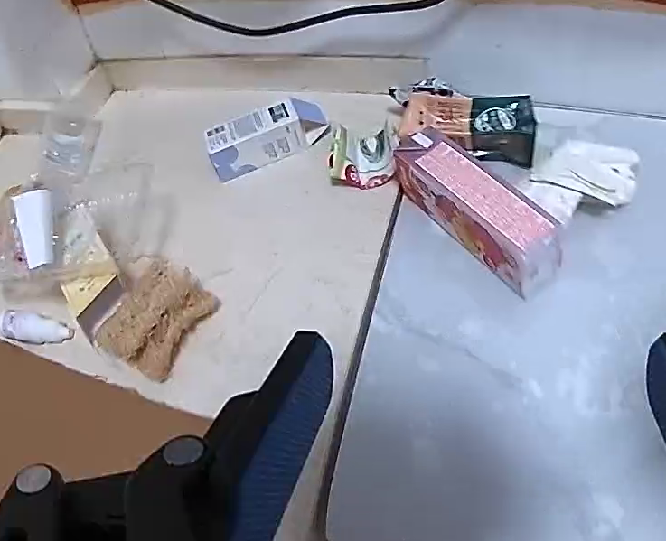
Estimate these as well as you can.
Pixel [433, 430] or pixel [151, 48]: which one is farther away from the camera?
A. pixel [151, 48]
B. pixel [433, 430]
-> A
Work out whether pixel [137, 16] or pixel [437, 227] is the more distant one.
A. pixel [437, 227]
B. pixel [137, 16]
-> B
Tell me if pixel [170, 424] is beyond 6 inches from the camera.
A. No
B. Yes
-> B
Say which is more distant from the camera: pixel [582, 265] or pixel [237, 267].
A. pixel [582, 265]
B. pixel [237, 267]
-> B
Quick check: how far is pixel [437, 227] from pixel [237, 267]?
A. 2.9 inches
B. 6.0 inches
-> B
So how far is pixel [170, 424] from pixel [151, 48]?
A. 15.6 inches
B. 33.4 inches
C. 71.6 inches
-> A
